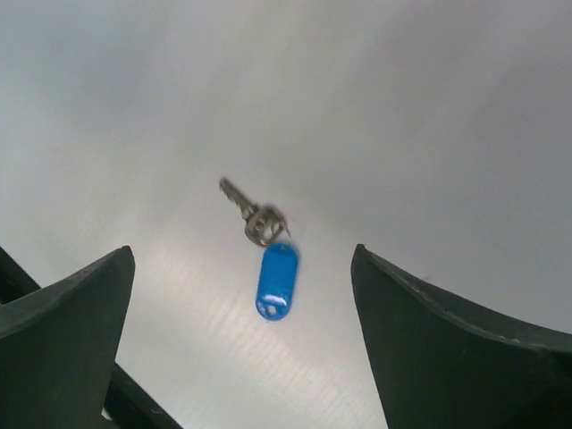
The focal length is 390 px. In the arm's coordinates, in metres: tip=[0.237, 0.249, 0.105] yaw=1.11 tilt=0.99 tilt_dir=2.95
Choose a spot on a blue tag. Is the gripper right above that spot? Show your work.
Blue tag: pixel (277, 277)
Going straight down, the gripper lands at: (299, 248)
Offset right in the image ≈ -0.013 m
Offset up in the image ≈ -0.017 m
Image right, in the arm's axes = (cos(yaw), sin(yaw)) = (cos(1.11), sin(1.11)) = (0.445, 0.896)
Image up, in the arm's axes = (-sin(yaw), cos(yaw)) = (-0.896, 0.445)
Move = offset right · image right + offset up · image up = -0.013 · (0.445, 0.896) + (-0.017) · (-0.896, 0.445) = (0.009, -0.019) m
Goal = tip + move = (0.237, 0.249) + (0.009, -0.019) = (0.246, 0.230) m
Distance to move = √(0.009² + (-0.019)²) = 0.021 m
Lined up (within 0.02 m)? 0.021 ≥ 0.02, so no
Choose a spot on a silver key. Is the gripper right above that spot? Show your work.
Silver key: pixel (264, 218)
Going straight down, the gripper lands at: (299, 248)
Offset right in the image ≈ -0.021 m
Offset up in the image ≈ 0.018 m
Image right, in the arm's axes = (cos(yaw), sin(yaw)) = (cos(1.11), sin(1.11)) = (0.445, 0.896)
Image up, in the arm's axes = (-sin(yaw), cos(yaw)) = (-0.896, 0.445)
Move = offset right · image right + offset up · image up = -0.021 · (0.445, 0.896) + 0.018 · (-0.896, 0.445) = (-0.025, -0.011) m
Goal = tip + move = (0.237, 0.249) + (-0.025, -0.011) = (0.212, 0.238) m
Distance to move = √((-0.025)² + (-0.011)²) = 0.027 m
Lined up (within 0.02 m)? 0.027 ≥ 0.02, so no
